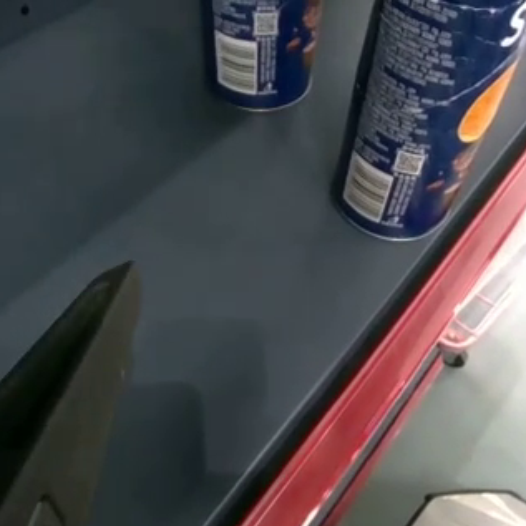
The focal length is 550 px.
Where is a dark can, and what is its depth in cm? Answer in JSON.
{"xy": [442, 50], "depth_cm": 20.8}
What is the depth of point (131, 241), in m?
0.274
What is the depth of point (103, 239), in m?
0.273
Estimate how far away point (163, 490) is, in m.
0.215
